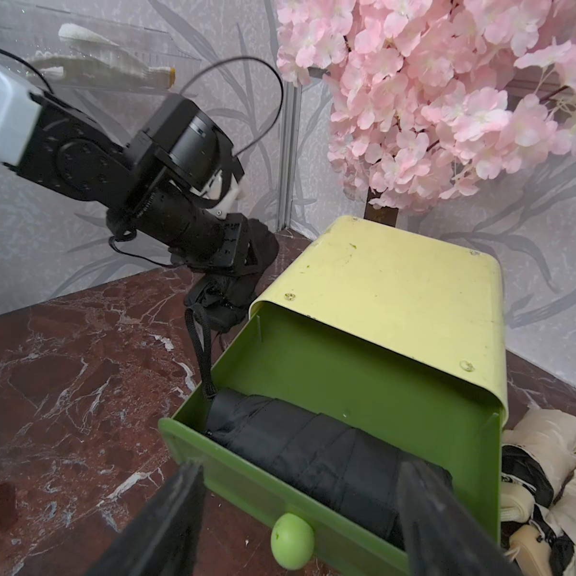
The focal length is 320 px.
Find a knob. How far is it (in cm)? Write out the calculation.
Location: (292, 546)
Edges: (272, 532), (313, 553)
Apparent size = √((313 - 272)² + (553 - 532)²) = 46 px
Actual size ≈ 2.4 cm
Depth = focal length × actual size / apparent size = 320 × 2.4 / 46 = 16.7 cm
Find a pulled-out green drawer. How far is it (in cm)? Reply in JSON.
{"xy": [248, 489], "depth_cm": 18.2}
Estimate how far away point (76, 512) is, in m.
0.325
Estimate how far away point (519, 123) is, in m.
0.279
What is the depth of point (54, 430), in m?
0.390
